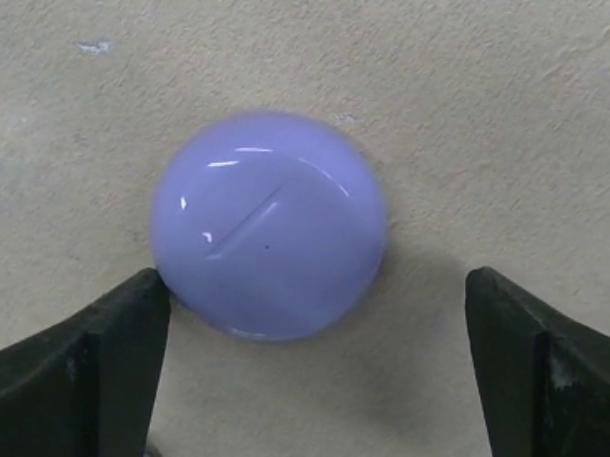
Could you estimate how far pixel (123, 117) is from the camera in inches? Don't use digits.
Six inches.
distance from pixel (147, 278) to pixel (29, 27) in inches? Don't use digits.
Two inches.
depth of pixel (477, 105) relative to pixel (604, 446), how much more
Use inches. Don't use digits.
Three inches.
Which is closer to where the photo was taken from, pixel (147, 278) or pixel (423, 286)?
Pixel (147, 278).
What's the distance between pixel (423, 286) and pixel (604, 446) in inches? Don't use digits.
Three inches.
